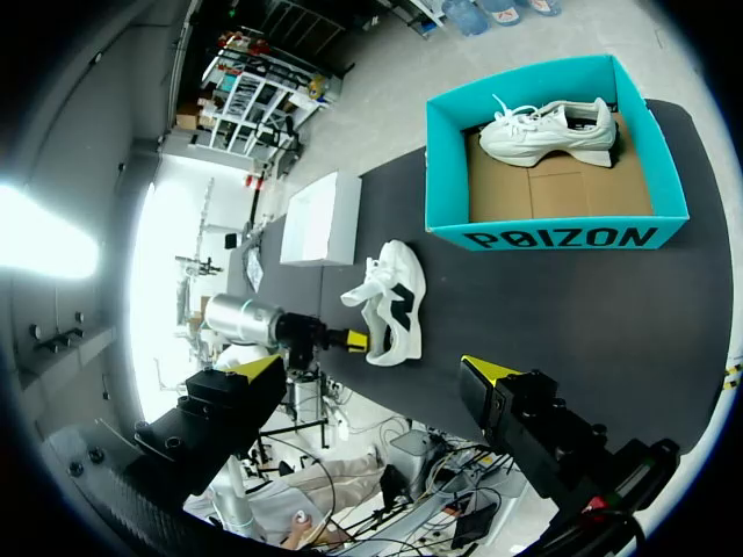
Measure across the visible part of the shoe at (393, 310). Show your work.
Real span ≈ 24.7 cm
Edges: (371, 259), (413, 357)
Span in pixels = √((413 − 371)² + (357 − 259)²) = 107 px
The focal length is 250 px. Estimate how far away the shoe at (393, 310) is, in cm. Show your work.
Distance = focal length × real span / span in pixels = 250 × 24.7 / 107 = 57.7 cm
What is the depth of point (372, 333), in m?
0.548
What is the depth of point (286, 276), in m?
1.163
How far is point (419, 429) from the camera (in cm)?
121.5
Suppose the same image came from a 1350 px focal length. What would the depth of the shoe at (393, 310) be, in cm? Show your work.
Distance = focal length × real span / span in pixels = 1350 × 24.7 / 107 = 311.6 cm
